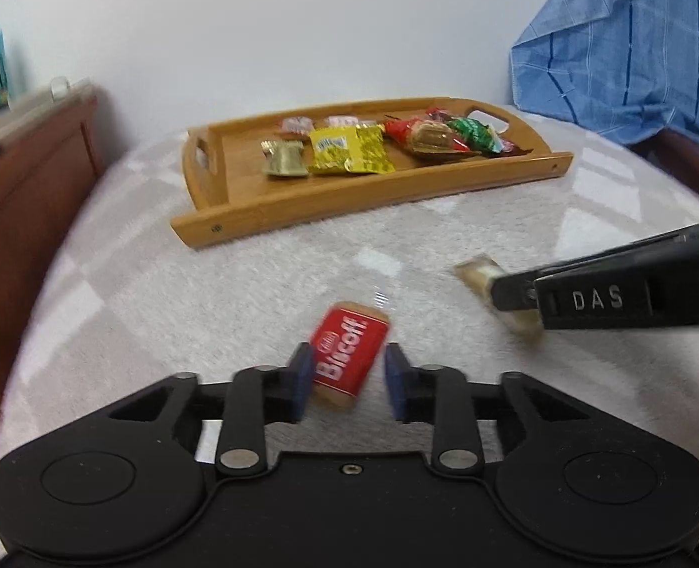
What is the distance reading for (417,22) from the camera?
1.826 feet

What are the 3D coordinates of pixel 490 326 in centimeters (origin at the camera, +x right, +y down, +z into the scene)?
(7.9, 2.4, 20.0)

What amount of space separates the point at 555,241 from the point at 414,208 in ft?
0.379

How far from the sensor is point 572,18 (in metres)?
0.546

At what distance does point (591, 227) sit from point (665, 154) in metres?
0.587

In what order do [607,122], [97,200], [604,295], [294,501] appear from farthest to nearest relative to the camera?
[607,122] → [97,200] → [604,295] → [294,501]

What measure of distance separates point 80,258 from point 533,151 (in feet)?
1.520

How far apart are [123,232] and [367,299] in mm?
241

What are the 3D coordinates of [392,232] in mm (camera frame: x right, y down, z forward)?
(31, -36, 264)

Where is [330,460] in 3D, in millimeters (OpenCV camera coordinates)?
(-4, 33, 65)

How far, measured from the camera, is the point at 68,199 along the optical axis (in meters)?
0.367

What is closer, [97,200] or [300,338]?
[300,338]

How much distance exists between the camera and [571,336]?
19.2cm

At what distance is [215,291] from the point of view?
0.230m

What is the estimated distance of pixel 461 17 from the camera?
0.562m

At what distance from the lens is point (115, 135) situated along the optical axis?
0.534 metres

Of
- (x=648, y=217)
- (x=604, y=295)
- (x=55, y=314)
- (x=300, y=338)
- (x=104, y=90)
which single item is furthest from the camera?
(x=104, y=90)

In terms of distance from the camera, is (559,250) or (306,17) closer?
(559,250)

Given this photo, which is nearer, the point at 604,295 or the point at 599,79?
the point at 604,295

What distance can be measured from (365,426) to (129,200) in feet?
1.140

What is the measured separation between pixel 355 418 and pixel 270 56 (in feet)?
1.955

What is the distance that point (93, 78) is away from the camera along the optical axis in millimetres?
454

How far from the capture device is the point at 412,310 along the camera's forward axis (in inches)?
8.27
